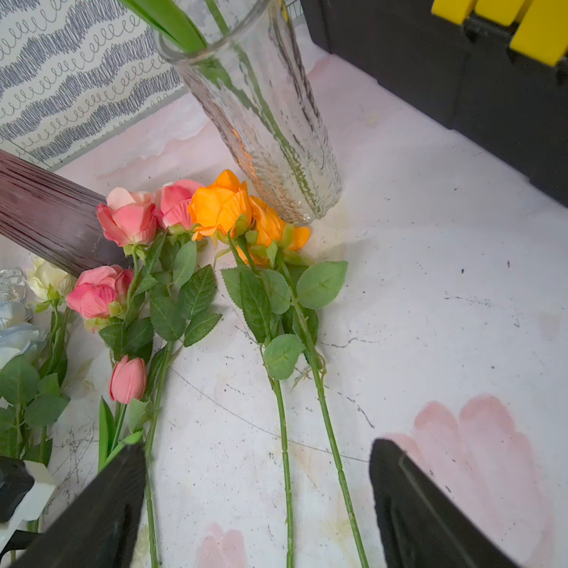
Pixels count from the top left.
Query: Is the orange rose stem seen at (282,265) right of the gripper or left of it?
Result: Confirmed: right.
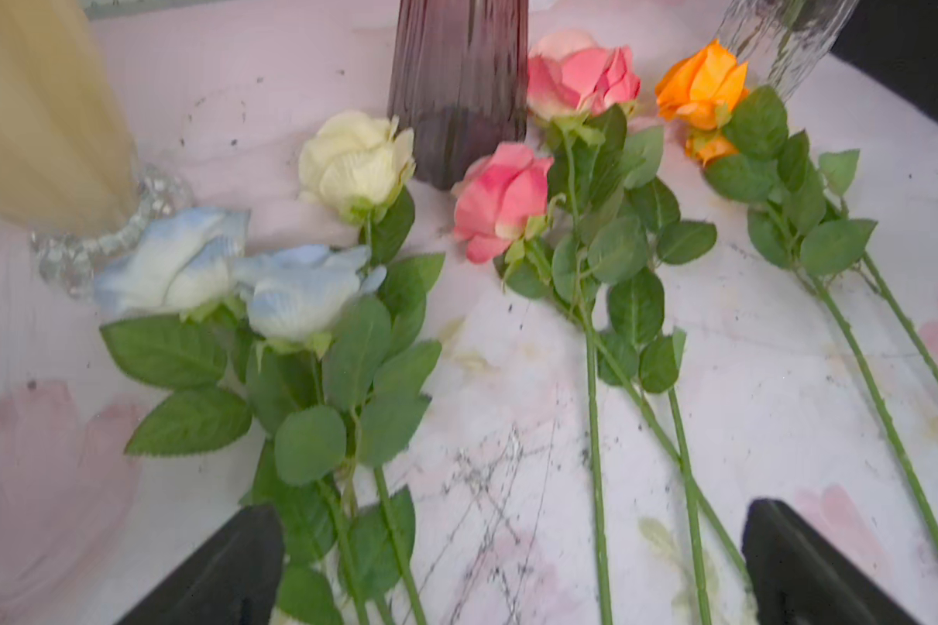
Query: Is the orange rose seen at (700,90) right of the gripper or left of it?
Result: Confirmed: right.
